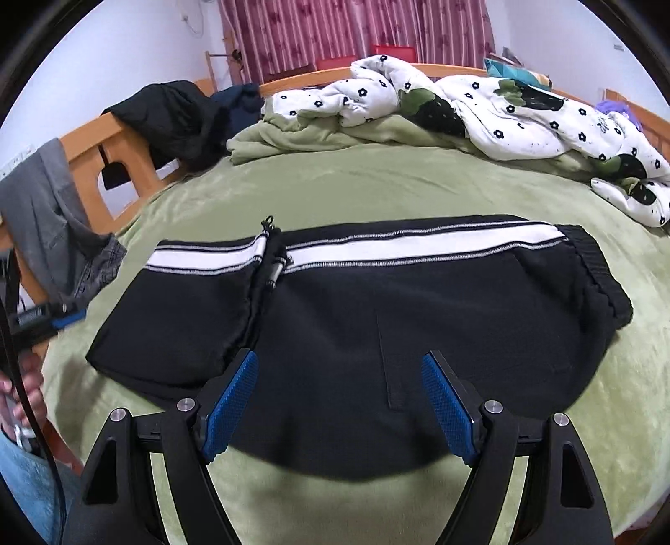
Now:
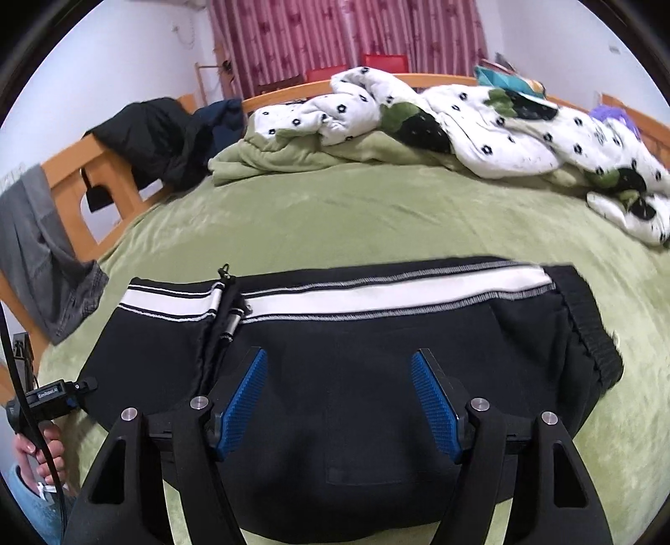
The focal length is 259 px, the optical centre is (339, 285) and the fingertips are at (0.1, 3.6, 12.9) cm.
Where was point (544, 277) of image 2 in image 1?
[557, 232]
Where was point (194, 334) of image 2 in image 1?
[239, 277]
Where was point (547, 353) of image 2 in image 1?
[567, 291]
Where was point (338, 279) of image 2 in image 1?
[377, 231]
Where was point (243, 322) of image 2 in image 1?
[285, 272]
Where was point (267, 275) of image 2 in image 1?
[307, 229]
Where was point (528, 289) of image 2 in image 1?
[545, 241]
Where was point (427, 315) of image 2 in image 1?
[460, 261]
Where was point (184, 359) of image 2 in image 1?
[223, 306]
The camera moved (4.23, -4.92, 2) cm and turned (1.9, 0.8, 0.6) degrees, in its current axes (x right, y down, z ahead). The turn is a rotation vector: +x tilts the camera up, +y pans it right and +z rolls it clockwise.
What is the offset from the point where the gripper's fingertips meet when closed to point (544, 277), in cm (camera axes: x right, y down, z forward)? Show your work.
Same point in image 1: (557, 232)
Lens distortion: too large to triangulate
Estimated depth ≈ 20.7 cm
Right of the camera ≈ 21.3 cm
Down from the camera ≈ -0.9 cm
Offset = (right, down, depth) - fingertips = (21.3, -0.9, 20.7) - (0.1, 3.6, 12.9) = (21.2, -4.5, 7.8) cm
Is that point where the fingertips would close? no
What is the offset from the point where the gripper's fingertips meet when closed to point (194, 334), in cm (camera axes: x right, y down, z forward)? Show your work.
Same point in image 1: (239, 277)
Lens distortion: too large to triangulate
Estimated depth ≈ 24.3 cm
Right of the camera ≈ -15.6 cm
Down from the camera ≈ 5.2 cm
Offset = (right, down, depth) - fingertips = (-15.6, 5.2, 24.3) - (0.1, 3.6, 12.9) = (-15.7, 1.6, 11.4) cm
Is that point where the fingertips would close? no
